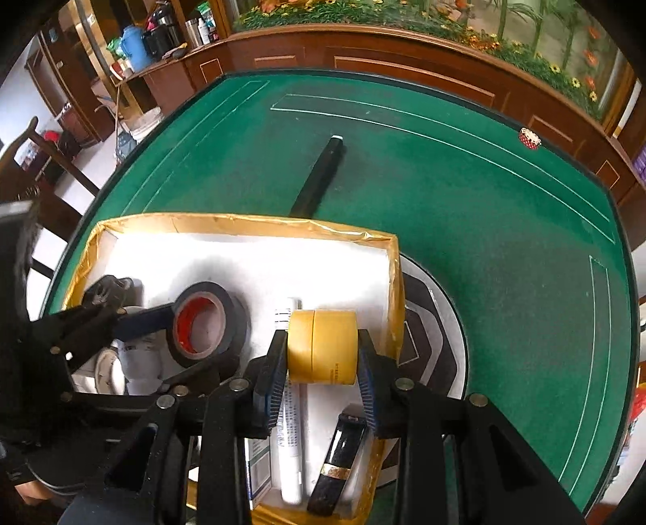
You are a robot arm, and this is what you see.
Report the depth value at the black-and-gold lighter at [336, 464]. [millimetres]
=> Around 111 mm
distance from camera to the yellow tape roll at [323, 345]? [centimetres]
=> Around 10.5 cm
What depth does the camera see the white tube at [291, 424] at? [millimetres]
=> Around 130 mm
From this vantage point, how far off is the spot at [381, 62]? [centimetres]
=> Around 71.0 cm
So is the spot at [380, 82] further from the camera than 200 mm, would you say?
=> Yes
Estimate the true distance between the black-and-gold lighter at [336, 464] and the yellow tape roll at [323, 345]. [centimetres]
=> Around 7.9 cm
